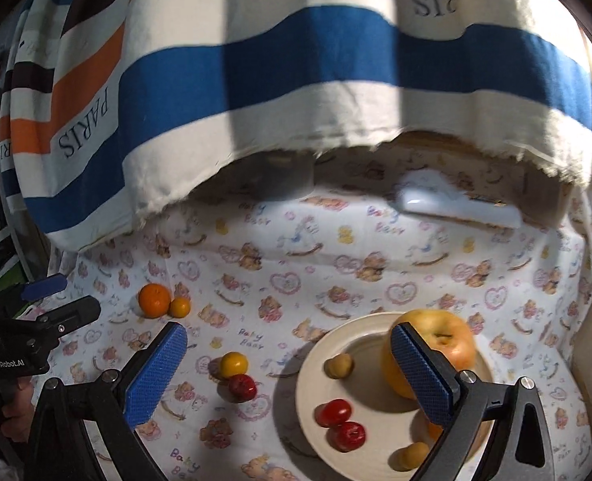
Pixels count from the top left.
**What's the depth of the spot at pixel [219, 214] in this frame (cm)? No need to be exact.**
26 centimetres

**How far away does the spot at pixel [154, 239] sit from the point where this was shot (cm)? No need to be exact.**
30 centimetres

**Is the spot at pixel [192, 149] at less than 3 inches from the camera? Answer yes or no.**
no

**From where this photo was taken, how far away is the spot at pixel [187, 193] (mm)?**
160 millimetres

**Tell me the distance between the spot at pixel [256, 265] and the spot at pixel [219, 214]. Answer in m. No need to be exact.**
0.07 metres

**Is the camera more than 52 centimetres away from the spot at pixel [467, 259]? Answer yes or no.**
no

